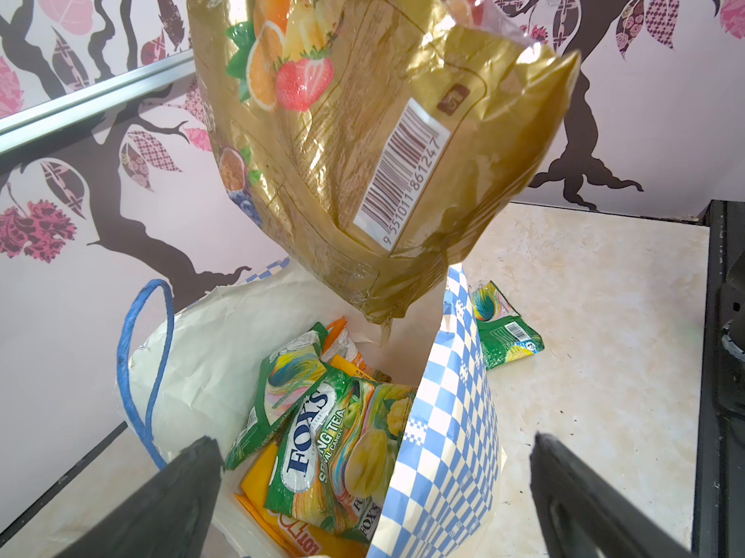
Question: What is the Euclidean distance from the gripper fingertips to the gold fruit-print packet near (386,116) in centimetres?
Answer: 12.4 cm

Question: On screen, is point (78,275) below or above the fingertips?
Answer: above

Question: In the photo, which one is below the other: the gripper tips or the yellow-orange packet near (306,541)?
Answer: the yellow-orange packet near (306,541)

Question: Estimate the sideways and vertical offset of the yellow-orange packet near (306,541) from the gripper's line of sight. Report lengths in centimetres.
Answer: left: 5.5 cm; down: 23.1 cm

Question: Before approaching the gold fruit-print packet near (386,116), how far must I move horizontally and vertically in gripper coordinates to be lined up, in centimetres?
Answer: right: 0.7 cm; up: 8.2 cm

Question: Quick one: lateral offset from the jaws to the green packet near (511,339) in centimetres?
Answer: right: 20.2 cm

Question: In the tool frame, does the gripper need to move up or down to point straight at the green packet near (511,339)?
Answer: down

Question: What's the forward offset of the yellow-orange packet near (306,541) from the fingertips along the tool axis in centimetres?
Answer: 8.9 cm

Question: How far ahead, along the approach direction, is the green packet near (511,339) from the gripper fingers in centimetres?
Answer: 30.7 cm

